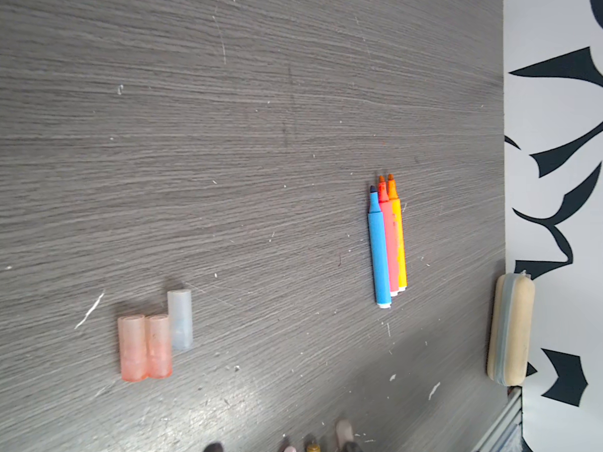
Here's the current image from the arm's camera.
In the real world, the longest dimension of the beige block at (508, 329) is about 7 inches.
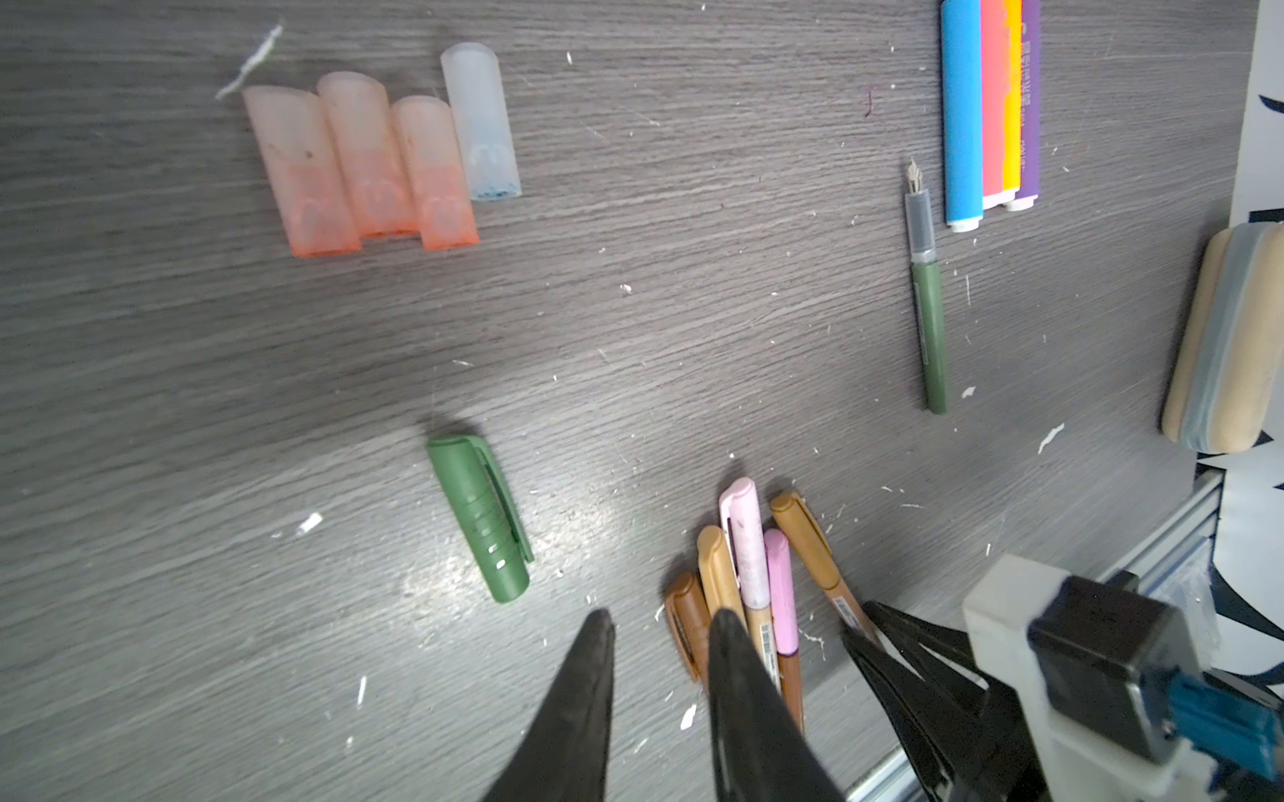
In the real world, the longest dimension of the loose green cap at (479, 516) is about 2 inches.
